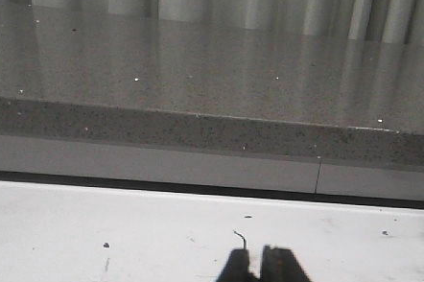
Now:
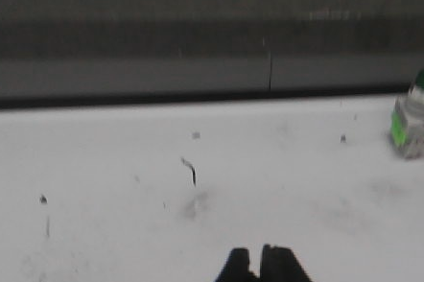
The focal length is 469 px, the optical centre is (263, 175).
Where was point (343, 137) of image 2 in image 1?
[385, 232]
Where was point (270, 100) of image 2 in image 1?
[315, 201]
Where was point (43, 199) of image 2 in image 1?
[106, 245]
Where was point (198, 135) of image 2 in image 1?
[250, 217]
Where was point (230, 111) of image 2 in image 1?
[279, 204]
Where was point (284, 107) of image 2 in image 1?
[328, 206]
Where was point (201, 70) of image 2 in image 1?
[259, 164]
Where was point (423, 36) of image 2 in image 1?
out of view
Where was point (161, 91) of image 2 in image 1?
[220, 182]
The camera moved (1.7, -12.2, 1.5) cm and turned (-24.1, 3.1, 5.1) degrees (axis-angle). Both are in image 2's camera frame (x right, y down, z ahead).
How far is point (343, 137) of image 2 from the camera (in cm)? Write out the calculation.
Same point in image 1: (385, 232)
Lens distortion: small
Corrected for the turn = (385, 232) rotated by (24.1, -3.1, -5.1) degrees = (358, 20)
Disparity in y = 20 − 137 = -117 px
Pixels from centre = 20 − 175 = -155 px
Depth = (focal length × move down − pixels from centre × move ahead) ÷ disparity = (469 × (-12.2) − (-155) × 1.5) ÷ (-117) = (-5721.8 − (-232.5)) ÷ (-117) = -5489.3 ÷ (-117) = 46.9 cm
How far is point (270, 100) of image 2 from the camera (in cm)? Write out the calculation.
Same point in image 1: (315, 201)
Lens distortion: small
Corrected for the turn = (315, 201) rotated by (24.1, -3.1, -5.1) degrees = (285, -8)
Disparity in y = -8 − 100 = -108 px
Pixels from centre = -8 − 175 = -183 px
Depth = (focal length × move down − pixels from centre × move ahead) ÷ disparity = (469 × (-12.2) − (-183) × 1.5) ÷ (-108) = (-5721.8 − (-274.5)) ÷ (-108) = -5447.3 ÷ (-108) = 50.4 cm
